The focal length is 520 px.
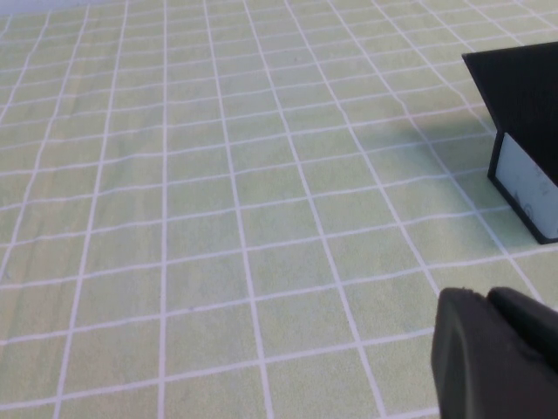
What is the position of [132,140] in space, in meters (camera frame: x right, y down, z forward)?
(-0.115, -0.061, 0.425)

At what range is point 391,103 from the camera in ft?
1.419

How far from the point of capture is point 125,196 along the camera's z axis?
36.9 centimetres

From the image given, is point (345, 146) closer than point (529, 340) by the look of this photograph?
No

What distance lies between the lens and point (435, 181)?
1.152 feet

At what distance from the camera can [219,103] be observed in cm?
46.1

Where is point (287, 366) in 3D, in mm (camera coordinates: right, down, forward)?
(6, 72, 254)

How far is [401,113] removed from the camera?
420 mm

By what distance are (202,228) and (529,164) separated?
0.198m

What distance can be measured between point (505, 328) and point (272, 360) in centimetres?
17.8

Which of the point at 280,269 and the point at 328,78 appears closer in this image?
the point at 280,269

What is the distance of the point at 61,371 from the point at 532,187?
27.3 cm

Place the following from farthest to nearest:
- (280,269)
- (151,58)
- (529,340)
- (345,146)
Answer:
(151,58) → (345,146) → (280,269) → (529,340)

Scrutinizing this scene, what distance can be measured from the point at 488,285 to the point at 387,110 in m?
0.190

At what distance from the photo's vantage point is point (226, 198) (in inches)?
14.07

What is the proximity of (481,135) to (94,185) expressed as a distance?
11.14 inches

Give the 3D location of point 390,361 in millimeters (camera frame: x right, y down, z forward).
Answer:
(54, 69, 251)

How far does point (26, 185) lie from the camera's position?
39.0 cm

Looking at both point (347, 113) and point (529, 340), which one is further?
point (347, 113)

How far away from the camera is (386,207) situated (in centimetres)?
33.6

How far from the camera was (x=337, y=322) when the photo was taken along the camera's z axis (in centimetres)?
27.1

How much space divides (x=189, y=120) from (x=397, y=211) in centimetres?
20.1

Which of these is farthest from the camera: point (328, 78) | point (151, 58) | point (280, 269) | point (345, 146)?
point (151, 58)
